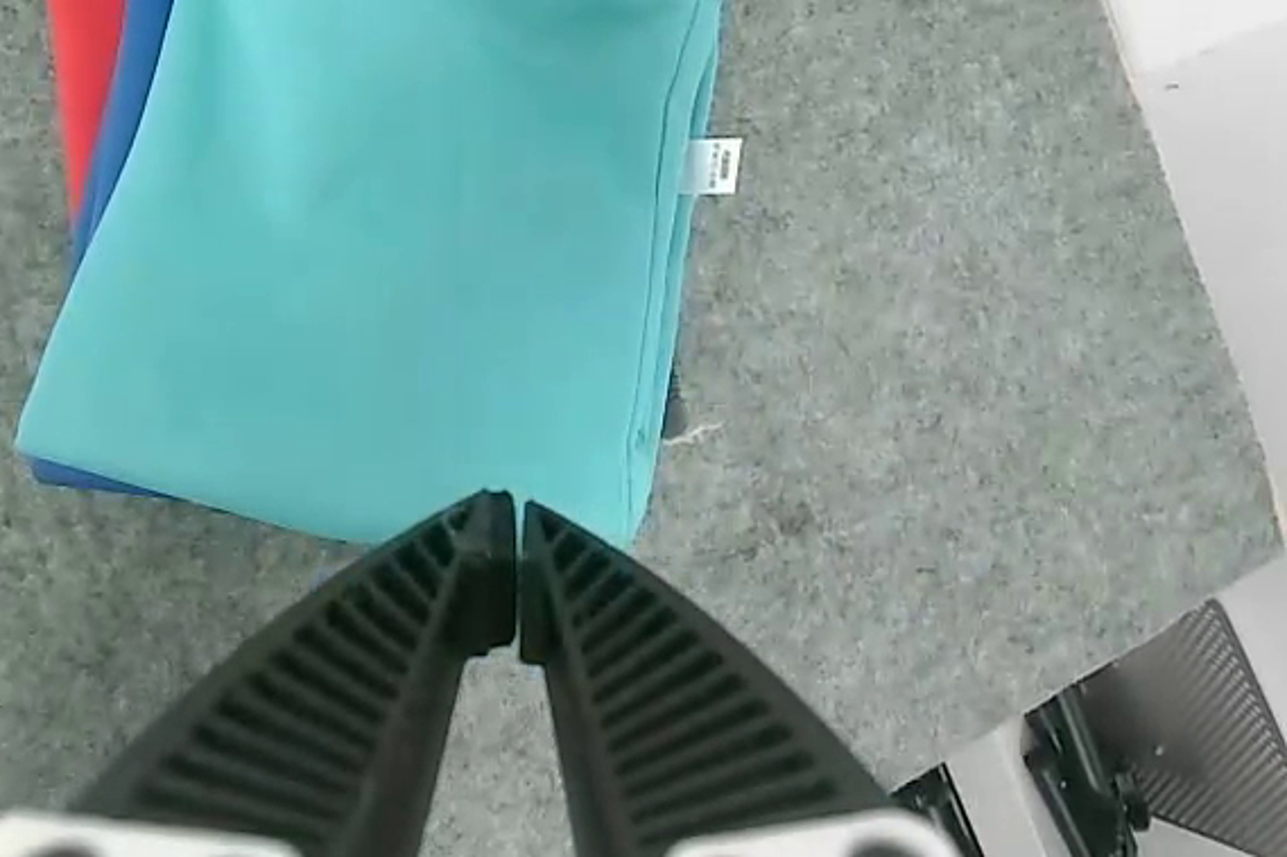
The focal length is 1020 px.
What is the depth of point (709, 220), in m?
0.343
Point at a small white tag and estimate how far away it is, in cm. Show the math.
Position in the image: (711, 163)
Endpoints: (685, 164), (739, 168)
Size in pixels = √((739 - 685)² + (168 - 164)²) = 54 px
True size ≈ 1.3 cm
Distance from the camera = focal length · true size / size in pixels = 1020 · 1.3 / 54 = 24.6 cm
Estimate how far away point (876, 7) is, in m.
0.364
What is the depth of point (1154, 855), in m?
1.071
